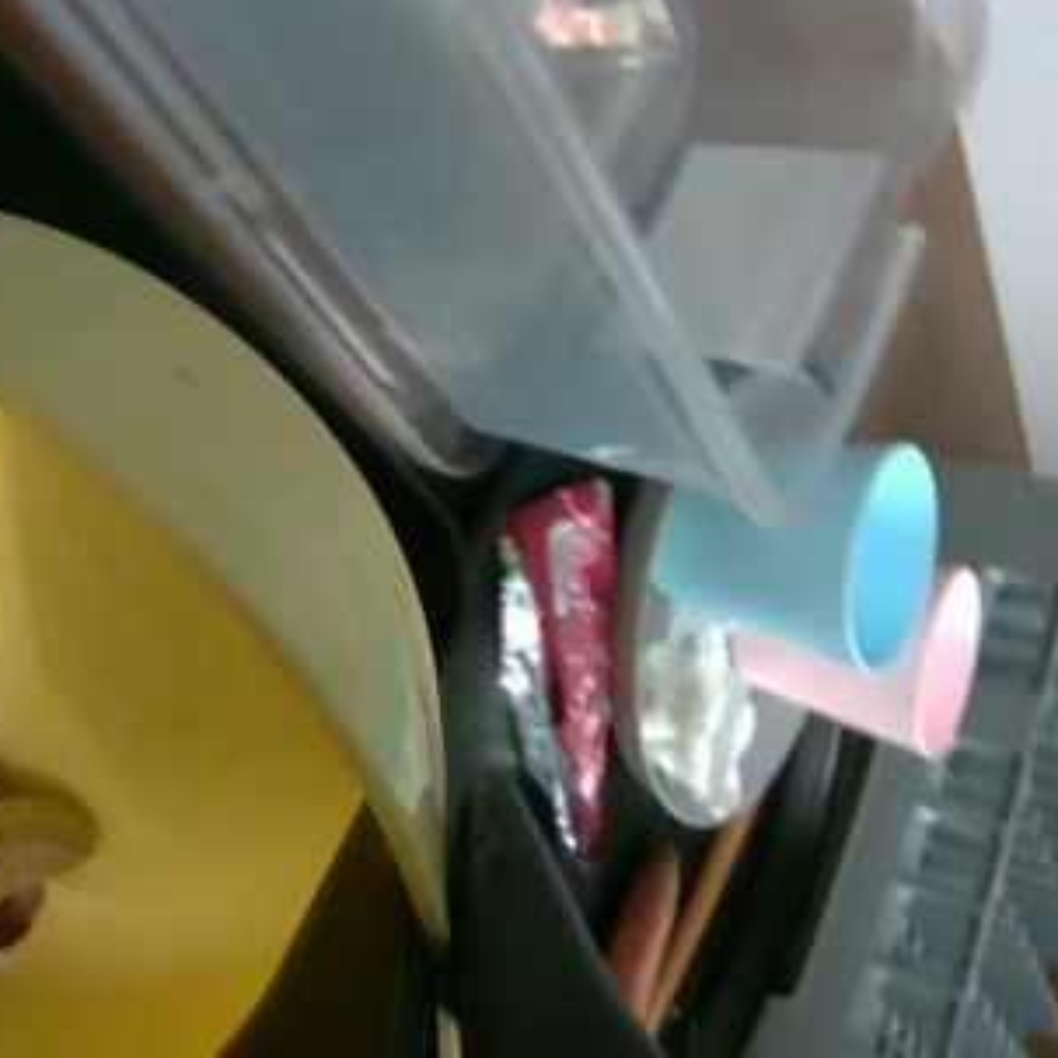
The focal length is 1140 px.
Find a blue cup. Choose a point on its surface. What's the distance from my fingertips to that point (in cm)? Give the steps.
Where the fingertips would meet: pixel (441, 834), depth ~ 9.5 cm
Blue cup: pixel (818, 584), depth ~ 36.1 cm
Ahead = object depth - fingertip depth = 36.1 - 9.5 = 26.6 cm
Right of the fingertips ~ 11.8 cm
Down from the fingertips ~ 1.5 cm
Distance = sqrt(ahead**2 + right**2 + down**2) = sqrt(26.6**2 + 11.8**2 + 1.5**2) = 29.1 cm
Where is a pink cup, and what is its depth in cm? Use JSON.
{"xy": [895, 703], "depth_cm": 43.1}
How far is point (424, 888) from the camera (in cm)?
7.4
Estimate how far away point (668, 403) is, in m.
0.240
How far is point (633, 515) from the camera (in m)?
0.404
